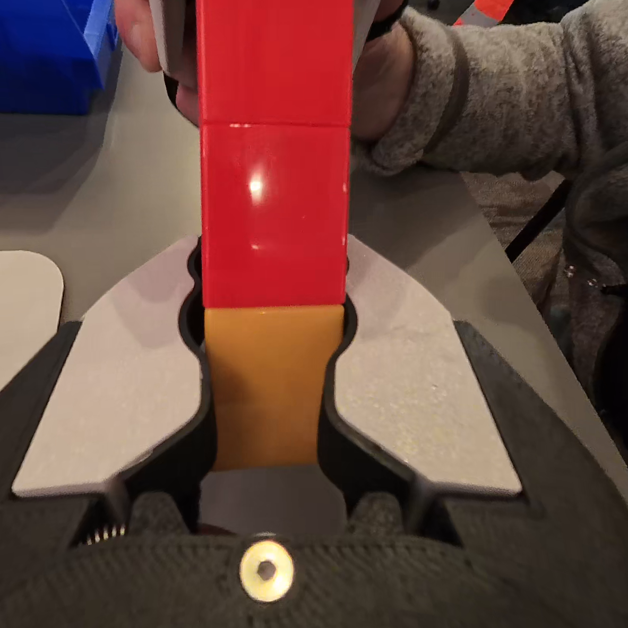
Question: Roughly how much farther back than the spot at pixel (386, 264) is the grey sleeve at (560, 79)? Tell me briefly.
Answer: 22.2cm farther.

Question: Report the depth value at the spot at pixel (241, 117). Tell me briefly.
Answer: Somewhere near 8.0cm.

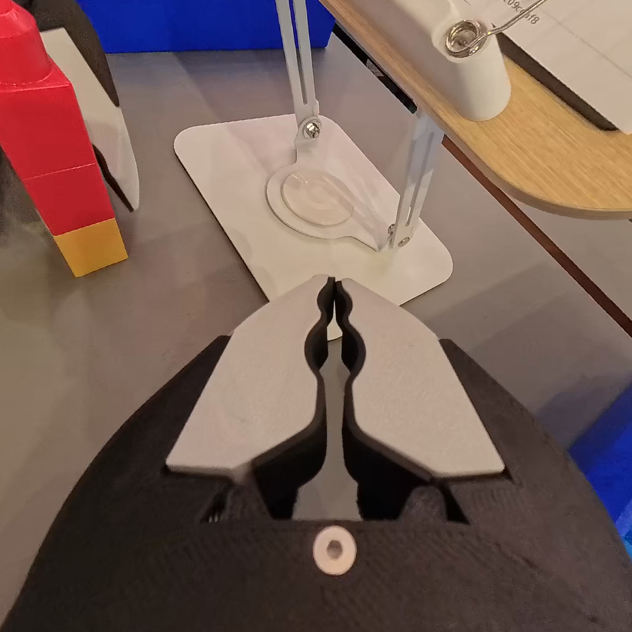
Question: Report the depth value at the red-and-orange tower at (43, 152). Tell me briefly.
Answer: Somewhere near 15.5cm.

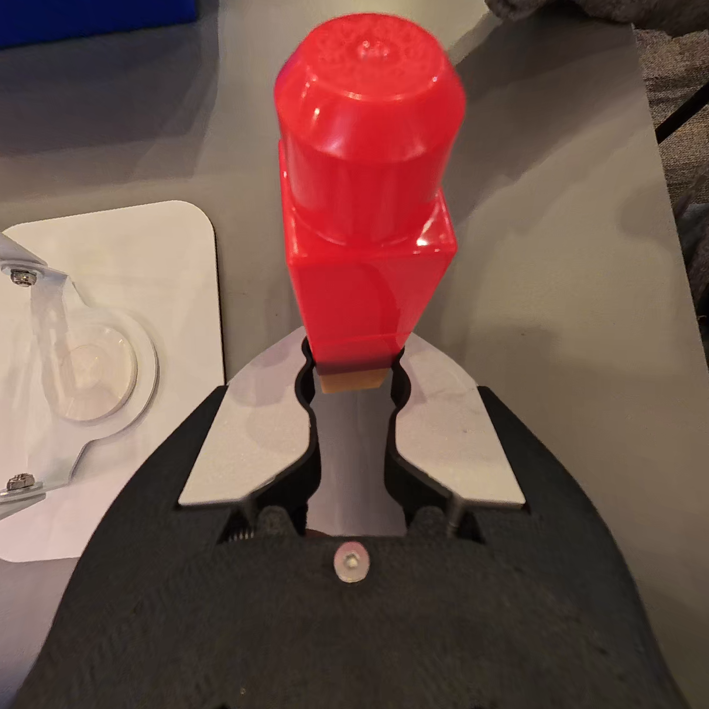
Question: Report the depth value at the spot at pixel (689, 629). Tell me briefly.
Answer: Somewhere near 16.3cm.

